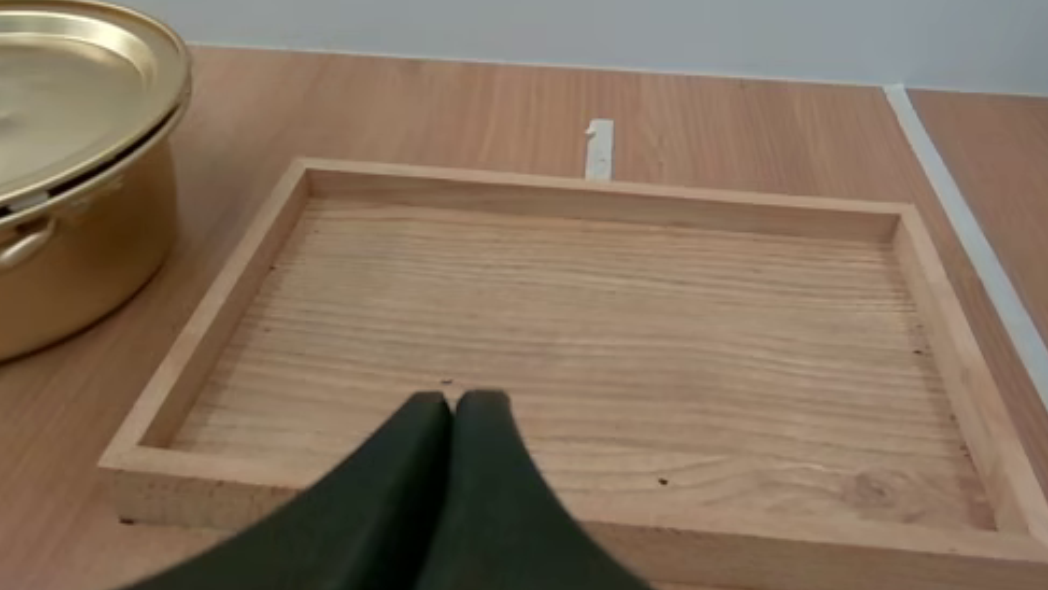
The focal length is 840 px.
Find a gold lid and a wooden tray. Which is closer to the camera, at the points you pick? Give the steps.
Gold lid: pixel (80, 76), depth: about 31.1 cm
Wooden tray: pixel (749, 384), depth: about 28.0 cm
Compare the depths: 28.0 < 31.1
Closer: wooden tray
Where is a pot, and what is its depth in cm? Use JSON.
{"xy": [18, 115], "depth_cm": 28.3}
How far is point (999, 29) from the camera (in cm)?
45.1
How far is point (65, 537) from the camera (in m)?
0.236
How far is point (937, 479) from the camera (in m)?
0.250
